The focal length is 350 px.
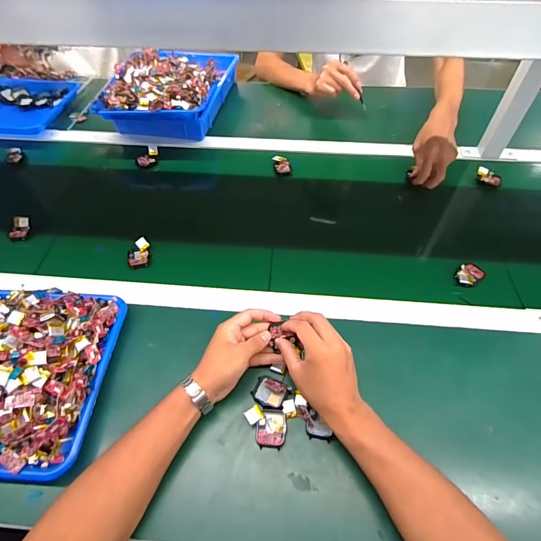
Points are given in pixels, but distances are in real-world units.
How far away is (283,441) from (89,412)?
0.810 ft

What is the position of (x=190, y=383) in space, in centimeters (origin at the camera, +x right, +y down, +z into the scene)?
(-9.8, 13.7, 43.0)

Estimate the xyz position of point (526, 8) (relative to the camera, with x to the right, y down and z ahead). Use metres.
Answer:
(0.189, -0.194, 0.260)

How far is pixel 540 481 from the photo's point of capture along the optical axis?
414 mm

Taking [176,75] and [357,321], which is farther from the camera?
[176,75]

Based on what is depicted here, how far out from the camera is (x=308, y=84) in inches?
35.25

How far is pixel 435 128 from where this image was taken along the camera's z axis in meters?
0.69

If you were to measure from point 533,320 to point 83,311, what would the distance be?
2.215 ft

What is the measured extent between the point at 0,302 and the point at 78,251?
0.15 metres

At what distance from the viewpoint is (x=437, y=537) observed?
1.106ft

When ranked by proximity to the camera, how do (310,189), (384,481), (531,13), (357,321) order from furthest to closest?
(310,189) > (357,321) > (384,481) > (531,13)

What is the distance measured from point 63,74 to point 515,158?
46.73 inches

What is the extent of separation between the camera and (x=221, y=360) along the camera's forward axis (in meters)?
0.43

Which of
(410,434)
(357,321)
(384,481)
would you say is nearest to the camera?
(384,481)

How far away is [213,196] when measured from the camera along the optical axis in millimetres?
934

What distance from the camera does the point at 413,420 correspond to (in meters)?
0.46

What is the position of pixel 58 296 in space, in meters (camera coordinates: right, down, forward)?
(-0.316, 0.038, 0.526)

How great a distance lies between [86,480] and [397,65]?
118.6 cm

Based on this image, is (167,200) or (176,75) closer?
(176,75)

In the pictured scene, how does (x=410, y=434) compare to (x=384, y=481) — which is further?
(x=410, y=434)

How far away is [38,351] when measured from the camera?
0.45 metres

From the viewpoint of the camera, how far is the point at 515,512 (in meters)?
0.40

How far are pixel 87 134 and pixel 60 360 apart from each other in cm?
61.5
